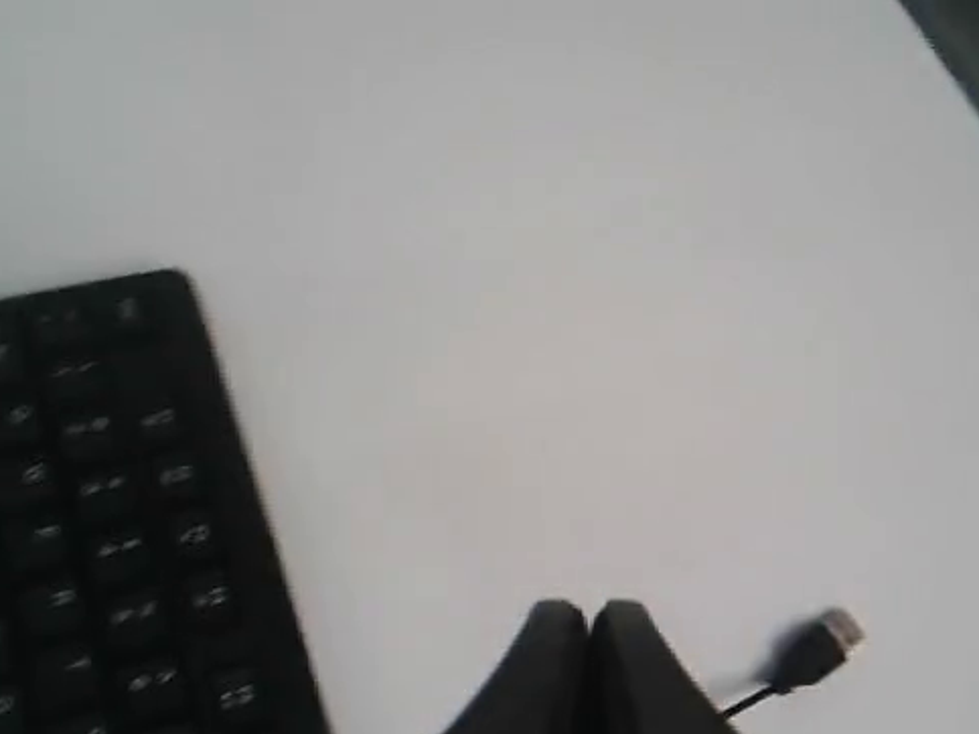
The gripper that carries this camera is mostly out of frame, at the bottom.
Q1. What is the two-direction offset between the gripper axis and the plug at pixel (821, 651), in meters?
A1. It's 0.081 m to the right and 0.104 m down in the gripper's frame.

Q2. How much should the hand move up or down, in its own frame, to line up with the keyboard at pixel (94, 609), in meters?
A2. Go 0.061 m down.

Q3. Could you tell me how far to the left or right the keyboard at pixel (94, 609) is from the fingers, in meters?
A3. Maybe 0.129 m to the left.

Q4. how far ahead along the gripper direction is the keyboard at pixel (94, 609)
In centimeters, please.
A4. It's 13.8 cm.

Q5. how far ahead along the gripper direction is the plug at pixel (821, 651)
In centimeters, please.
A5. Close to 18.2 cm.

